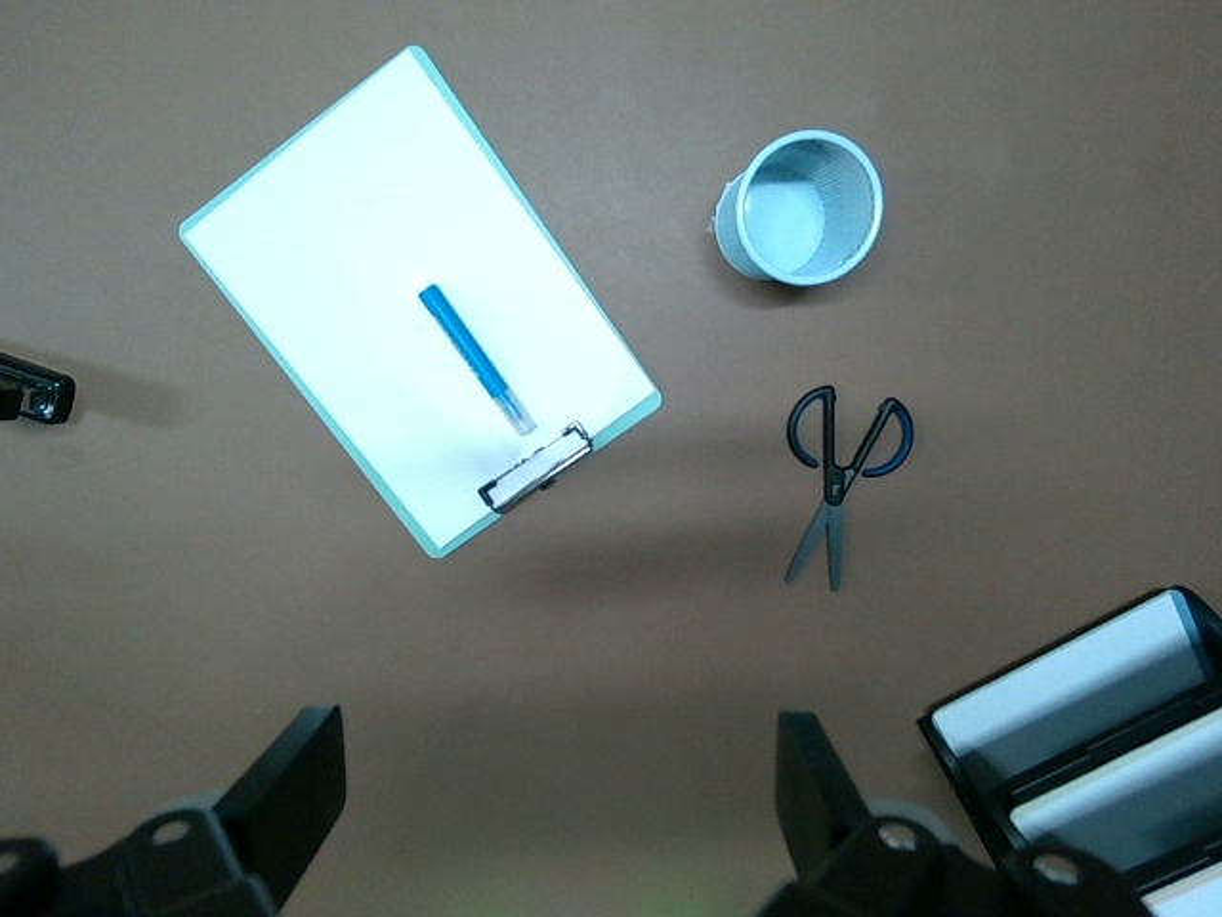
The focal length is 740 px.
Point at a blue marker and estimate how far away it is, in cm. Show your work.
Pixel: (434, 300)
Endpoints: (425, 288), (530, 432)
Size in pixels = √((530 − 425)² + (432 − 288)²) = 178 px
Actual size ≈ 12.9 cm
Distance from the camera = focal length × actual size / size in pixels = 740 × 12.9 / 178 = 53.6 cm
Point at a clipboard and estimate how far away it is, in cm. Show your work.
Pixel: (388, 199)
Endpoints: (296, 135), (542, 487)
Size in pixels = √((542 − 296)² + (487 − 135)²) = 429 px
Actual size ≈ 30.9 cm
Distance from the camera = focal length × actual size / size in pixels = 740 × 30.9 / 429 = 53.3 cm
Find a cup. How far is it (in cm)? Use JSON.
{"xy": [799, 218], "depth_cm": 53.0}
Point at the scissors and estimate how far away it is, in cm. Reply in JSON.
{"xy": [837, 478], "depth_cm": 57.5}
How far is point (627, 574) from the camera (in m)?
0.591
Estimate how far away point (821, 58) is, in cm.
51.8
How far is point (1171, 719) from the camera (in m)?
0.509
